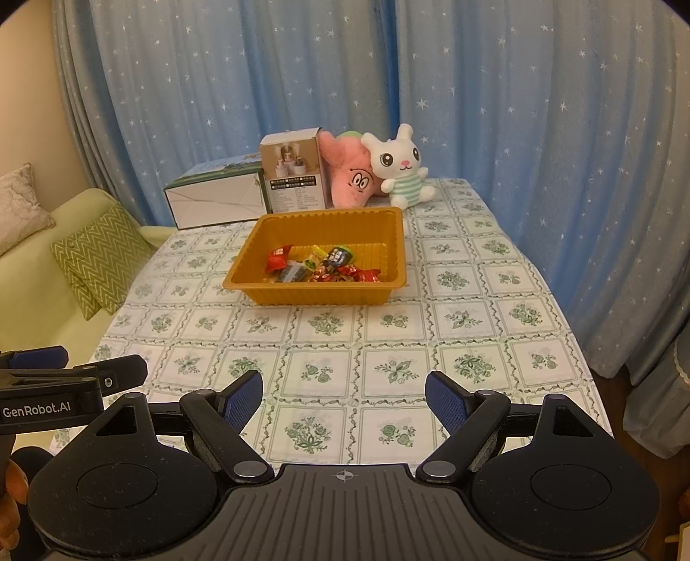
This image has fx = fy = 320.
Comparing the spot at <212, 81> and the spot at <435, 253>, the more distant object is the spot at <212, 81>.
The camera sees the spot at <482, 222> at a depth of sixty-two centimetres.
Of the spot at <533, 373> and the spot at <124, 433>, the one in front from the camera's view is the spot at <124, 433>.
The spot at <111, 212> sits one hundred thirteen centimetres from the camera.
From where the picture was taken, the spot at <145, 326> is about fifty centimetres away.
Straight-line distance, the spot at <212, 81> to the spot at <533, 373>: one hundred fifteen centimetres.
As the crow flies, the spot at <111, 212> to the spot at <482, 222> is one hundred forty-four centimetres.
